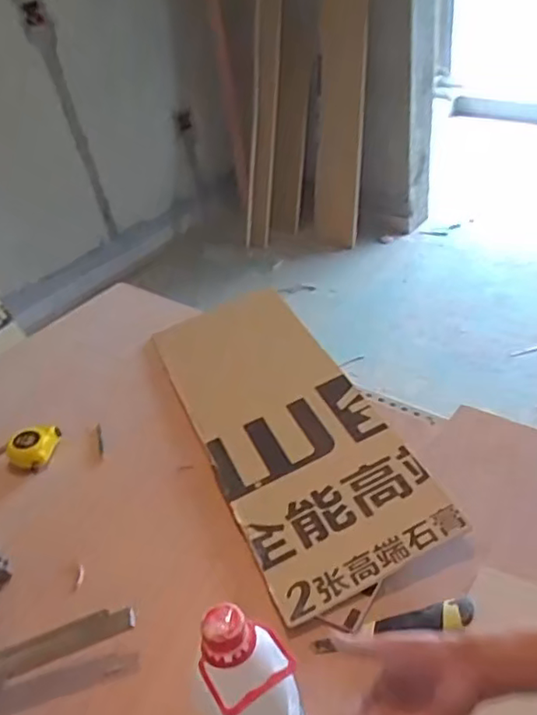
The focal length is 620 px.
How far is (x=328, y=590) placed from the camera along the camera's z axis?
0.760m

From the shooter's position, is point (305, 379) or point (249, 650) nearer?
point (249, 650)

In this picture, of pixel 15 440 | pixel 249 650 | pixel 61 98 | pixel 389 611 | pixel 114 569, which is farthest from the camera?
pixel 61 98

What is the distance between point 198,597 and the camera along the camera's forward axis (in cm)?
90.1

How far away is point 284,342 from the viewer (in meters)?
1.119

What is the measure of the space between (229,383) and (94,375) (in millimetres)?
261

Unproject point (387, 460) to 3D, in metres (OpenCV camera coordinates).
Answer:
(0.179, 0.155, 0.894)

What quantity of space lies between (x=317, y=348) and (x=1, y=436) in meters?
0.554

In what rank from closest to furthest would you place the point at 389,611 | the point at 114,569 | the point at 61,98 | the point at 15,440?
1. the point at 389,611
2. the point at 114,569
3. the point at 15,440
4. the point at 61,98

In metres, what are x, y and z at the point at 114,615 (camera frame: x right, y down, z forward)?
(-0.179, 0.306, 0.725)

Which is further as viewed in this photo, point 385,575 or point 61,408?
point 61,408

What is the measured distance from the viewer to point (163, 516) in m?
0.947

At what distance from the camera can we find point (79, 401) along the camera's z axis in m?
1.125

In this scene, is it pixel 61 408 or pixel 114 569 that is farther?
pixel 61 408

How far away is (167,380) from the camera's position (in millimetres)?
1146

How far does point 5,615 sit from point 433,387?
1628 millimetres

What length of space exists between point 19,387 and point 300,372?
493mm

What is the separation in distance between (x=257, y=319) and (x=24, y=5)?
65.20 inches

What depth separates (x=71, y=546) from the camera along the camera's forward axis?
94.4 cm

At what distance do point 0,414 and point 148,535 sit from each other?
360 millimetres

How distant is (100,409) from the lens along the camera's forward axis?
43.95 inches

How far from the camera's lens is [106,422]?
1.086 metres

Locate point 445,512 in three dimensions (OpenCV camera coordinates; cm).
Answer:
(24.1, 21.2, 79.9)
